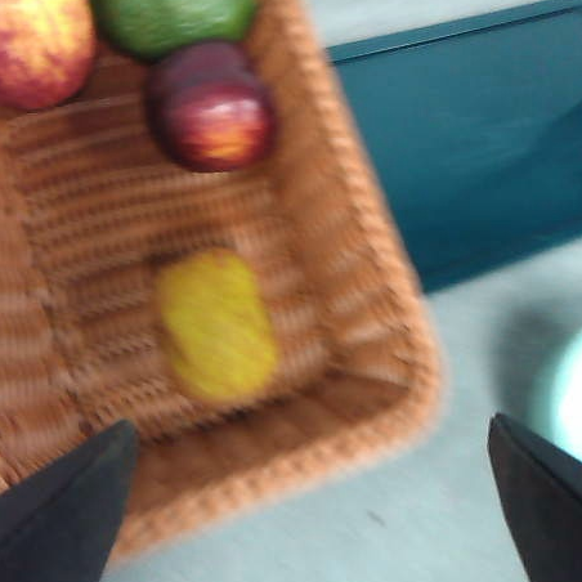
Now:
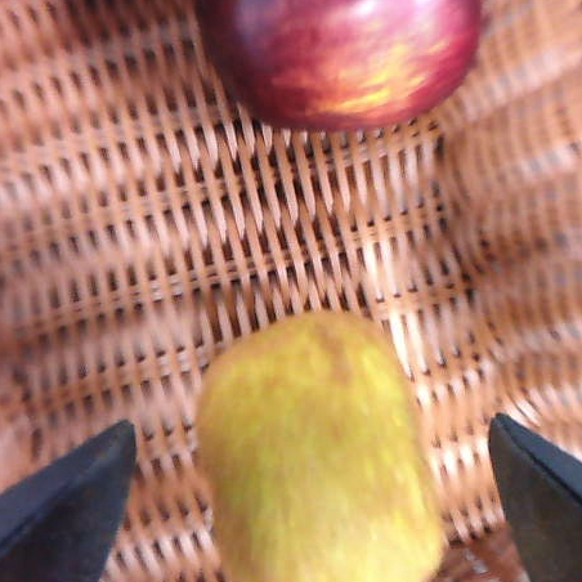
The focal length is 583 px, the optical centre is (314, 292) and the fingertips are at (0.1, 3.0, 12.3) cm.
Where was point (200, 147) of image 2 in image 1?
[143, 186]
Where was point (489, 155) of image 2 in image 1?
[292, 187]
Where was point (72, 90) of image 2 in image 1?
[74, 158]
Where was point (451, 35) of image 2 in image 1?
[260, 123]
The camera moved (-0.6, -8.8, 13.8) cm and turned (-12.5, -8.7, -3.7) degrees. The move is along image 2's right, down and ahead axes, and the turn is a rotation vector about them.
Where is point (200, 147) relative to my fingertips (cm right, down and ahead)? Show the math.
Match in image 1: (143, 186)
Lens distortion: small
Without the rotation = (143, 186) rotated by (12.5, 8.7, 3.7) degrees = (239, 44)
Parallax in y = 44 − 147 = -103 px
Pixels from centre = 44 − 292 = -248 px
Depth = (focal length × move down − pixels from centre × move ahead) / parallax = (583 × (-8.8) − (-248) × 13.8) / (-103) = (-5130.4 − (-3422.4)) / (-103) = -1708 / (-103) = 16.6 cm
Right of the camera = (x − centre x) × depth / focal length = (200 − 314) × 16.6 / 583 = -3.2 cm
Down from the camera = (y − centre y) × depth / focal length = (147 − 292) × 16.6 / 583 = -4.1 cm
From the fingertips = (right, down, depth) − fingertips = (-3.2, -4.1, 16.6) − (0.1, 3.0, 12.3) = (-3.3, -7.1, 4.3) cm
Between the fingers? no
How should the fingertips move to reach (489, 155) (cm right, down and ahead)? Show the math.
Match in image 1: (292, 187)
Lens distortion: small
Without the rotation = (292, 187) rotated by (12.5, 8.7, 3.7) degrees = (394, 48)
Parallax in y = 48 − 155 = -107 px
Pixels from centre = 48 − 292 = -244 px
Depth = (focal length × move down − pixels from centre × move ahead) / parallax = (583 × (-8.8) − (-244) × 13.8) / (-107) = (-5130.4 − (-3367.2)) / (-107) = -1763.2 / (-107) = 16.5 cm
Right of the camera = (x − centre x) × depth / focal length = (489 − 314) × 16.5 / 583 = 5.0 cm
Down from the camera = (y − centre y) × depth / focal length = (155 − 292) × 16.5 / 583 = -3.9 cm
From the fingertips = (right, down, depth) − fingertips = (5.0, -3.9, 16.5) − (0.1, 3.0, 12.3) = (4.9, -6.9, 4.2) cm
Between the fingers? no
